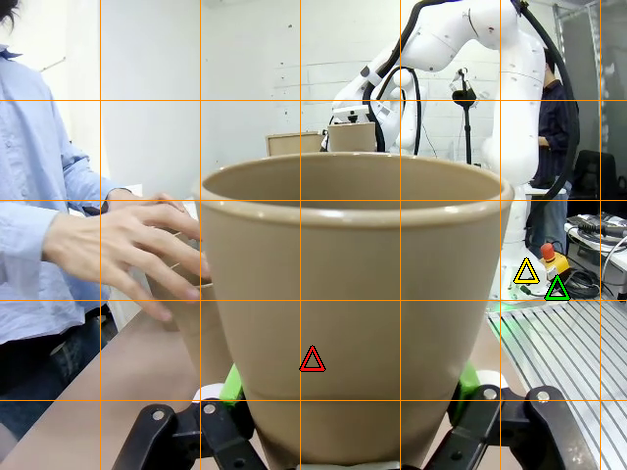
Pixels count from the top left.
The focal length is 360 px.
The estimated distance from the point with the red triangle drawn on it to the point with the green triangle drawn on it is 39 in.
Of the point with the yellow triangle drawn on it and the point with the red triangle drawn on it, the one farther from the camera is the point with the yellow triangle drawn on it.
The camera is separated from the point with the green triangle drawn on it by 31 in.
